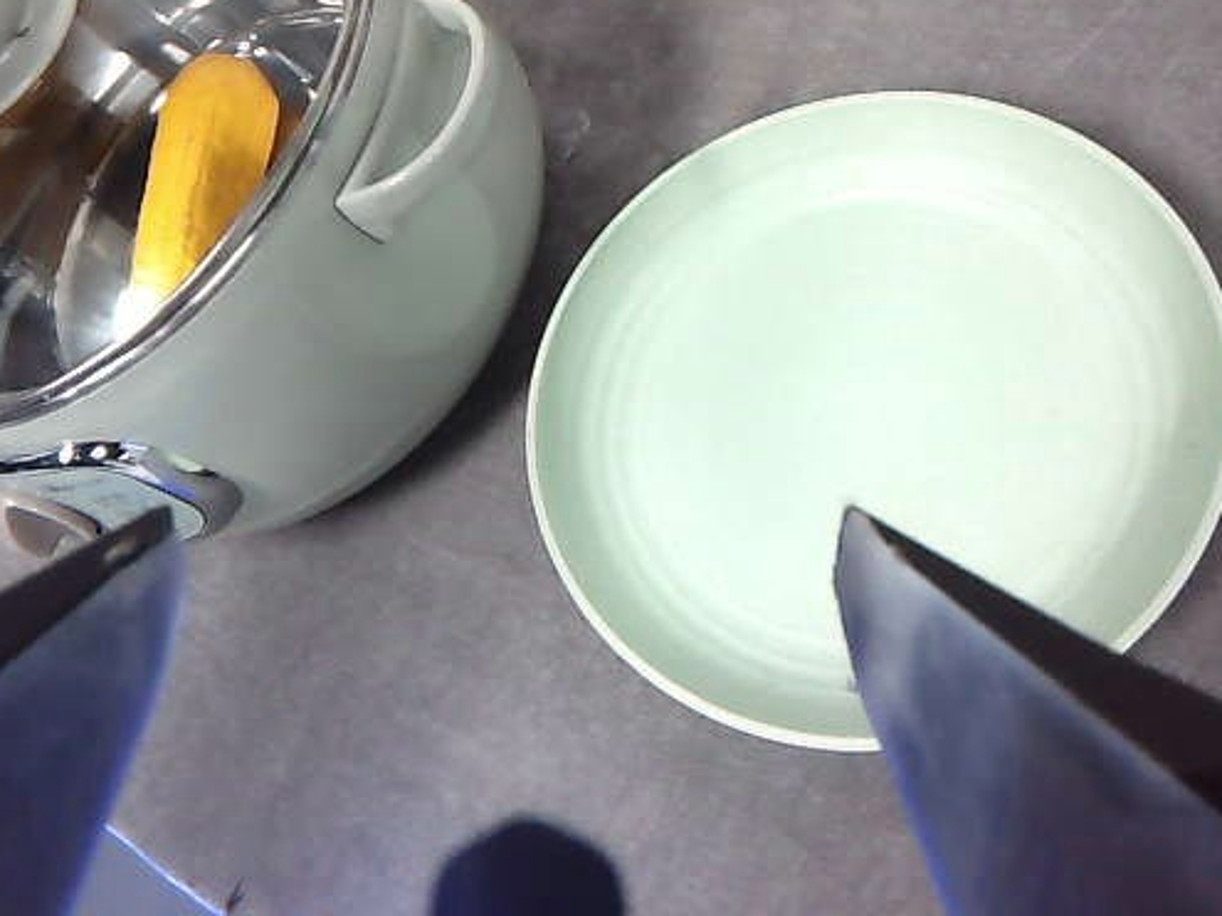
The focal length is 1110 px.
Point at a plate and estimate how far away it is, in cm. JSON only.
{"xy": [917, 309], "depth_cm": 34.6}
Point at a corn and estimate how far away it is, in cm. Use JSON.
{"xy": [220, 107], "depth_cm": 42.3}
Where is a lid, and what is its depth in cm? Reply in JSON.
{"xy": [28, 213], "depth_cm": 44.7}
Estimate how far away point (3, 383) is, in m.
0.401
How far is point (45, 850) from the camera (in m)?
0.084
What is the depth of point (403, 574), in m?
0.402
